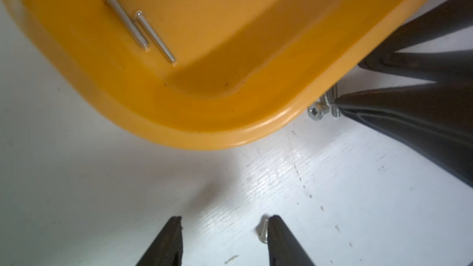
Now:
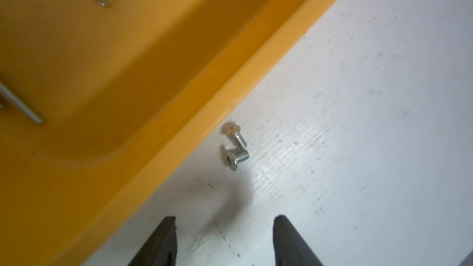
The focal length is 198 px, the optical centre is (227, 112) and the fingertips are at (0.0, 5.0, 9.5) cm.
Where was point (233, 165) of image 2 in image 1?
[317, 116]
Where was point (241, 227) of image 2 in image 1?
[314, 172]
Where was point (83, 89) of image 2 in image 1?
[207, 39]
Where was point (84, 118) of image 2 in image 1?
[204, 62]
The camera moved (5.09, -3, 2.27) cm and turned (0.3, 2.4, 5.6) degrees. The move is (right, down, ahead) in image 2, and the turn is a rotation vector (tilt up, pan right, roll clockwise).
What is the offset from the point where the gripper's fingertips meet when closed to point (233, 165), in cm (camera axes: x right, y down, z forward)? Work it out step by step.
Match in image 1: (317, 116)
Lens distortion: small
Corrected for the turn = (317, 116) rotated by (-0.3, -2.4, -5.6) degrees = (307, 109)
Parallax in x = 307 − 233 = 74 px
Pixels from centre = 307 − 227 = 80 px
Depth = (focal length × move right − pixels from centre × move ahead) / parallax = (198 × 5.09 − 80 × 2.27) / 74 = (1007.82 − 181.6) / 74 = 826.22 / 74 = 11.2 cm
Right of the camera ≈ 0.3 cm
Down from the camera ≈ 2.8 cm
From the fingertips = (right, down, depth) − fingertips = (0.3, 2.8, 11.2) − (0.0, 5.0, 9.5) = (0.3, -2.2, 1.7) cm
Between the fingers? no
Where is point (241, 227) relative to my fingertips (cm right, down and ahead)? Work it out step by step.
Match in image 1: (314, 172)
Lens distortion: small
Corrected for the turn = (314, 172) rotated by (-0.3, -2.4, -5.6) degrees = (310, 164)
Parallax in x = 310 − 241 = 69 px
Pixels from centre = 310 − 227 = 83 px
Depth = (focal length × move right − pixels from centre × move ahead) / parallax = (198 × 5.09 − 83 × 2.27) / 69 = (1007.82 − 188.41) / 69 = 819.41 / 69 = 11.9 cm
Right of the camera ≈ 0.8 cm
Down from the camera ≈ 6.4 cm
From the fingertips = (right, down, depth) − fingertips = (0.8, 6.4, 11.9) − (0.0, 5.0, 9.5) = (0.8, 1.4, 2.4) cm
Between the fingers? no
